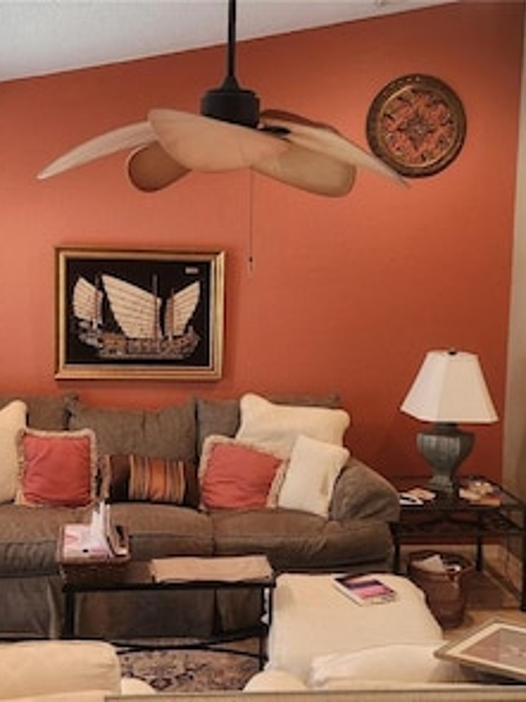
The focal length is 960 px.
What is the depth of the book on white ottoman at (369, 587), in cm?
353.3
